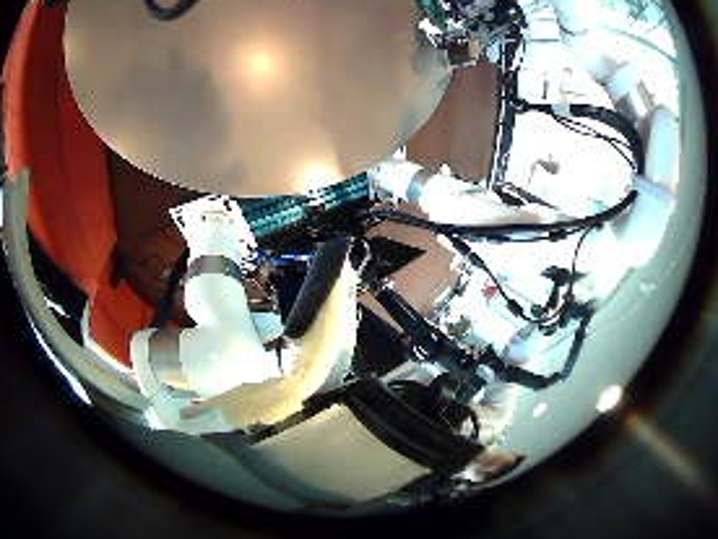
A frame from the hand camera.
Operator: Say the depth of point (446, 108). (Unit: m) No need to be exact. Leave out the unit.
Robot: 1.32
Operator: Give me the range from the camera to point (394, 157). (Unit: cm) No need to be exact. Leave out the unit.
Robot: 46
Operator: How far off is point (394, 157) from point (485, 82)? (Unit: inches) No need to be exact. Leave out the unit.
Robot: 99
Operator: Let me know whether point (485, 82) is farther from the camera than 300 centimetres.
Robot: no
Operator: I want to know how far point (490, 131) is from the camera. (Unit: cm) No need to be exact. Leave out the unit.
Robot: 204
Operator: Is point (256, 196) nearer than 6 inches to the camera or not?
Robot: no
